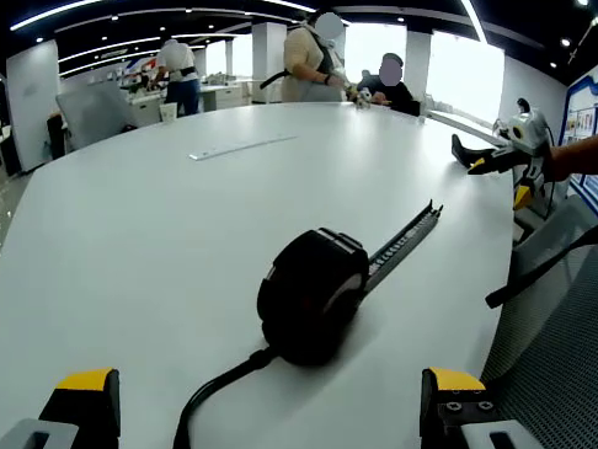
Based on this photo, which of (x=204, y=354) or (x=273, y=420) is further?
(x=204, y=354)

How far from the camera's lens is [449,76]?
12.788 ft

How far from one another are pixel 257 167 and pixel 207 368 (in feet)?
1.337

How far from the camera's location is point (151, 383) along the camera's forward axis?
0.149 m

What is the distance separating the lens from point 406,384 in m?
0.172

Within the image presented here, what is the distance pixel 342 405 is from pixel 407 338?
90mm

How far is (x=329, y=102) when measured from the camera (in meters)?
1.587

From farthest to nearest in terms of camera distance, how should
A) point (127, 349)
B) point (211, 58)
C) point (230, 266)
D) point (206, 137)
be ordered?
point (211, 58) → point (206, 137) → point (230, 266) → point (127, 349)

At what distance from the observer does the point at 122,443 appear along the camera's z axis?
0.100 metres

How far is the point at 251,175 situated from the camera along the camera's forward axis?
0.474 metres

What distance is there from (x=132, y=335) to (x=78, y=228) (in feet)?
0.851

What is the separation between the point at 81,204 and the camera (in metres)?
0.369

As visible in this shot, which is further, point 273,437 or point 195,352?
point 195,352

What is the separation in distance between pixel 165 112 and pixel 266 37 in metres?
5.643

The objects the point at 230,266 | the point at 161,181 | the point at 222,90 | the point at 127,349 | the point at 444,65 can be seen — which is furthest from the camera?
the point at 444,65

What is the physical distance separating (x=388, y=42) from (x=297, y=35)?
14.464 feet

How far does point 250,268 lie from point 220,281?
3.5 cm

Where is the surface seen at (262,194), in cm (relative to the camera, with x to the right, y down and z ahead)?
(-5.7, -4.7, 41.0)

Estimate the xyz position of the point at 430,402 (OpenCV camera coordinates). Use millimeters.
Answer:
(56, 71, 78)

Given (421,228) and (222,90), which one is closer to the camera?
(421,228)

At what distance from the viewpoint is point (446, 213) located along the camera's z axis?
1.379 feet

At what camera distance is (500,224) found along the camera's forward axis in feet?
1.372

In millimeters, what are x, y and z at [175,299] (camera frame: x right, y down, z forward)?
(-119, 71, 224)
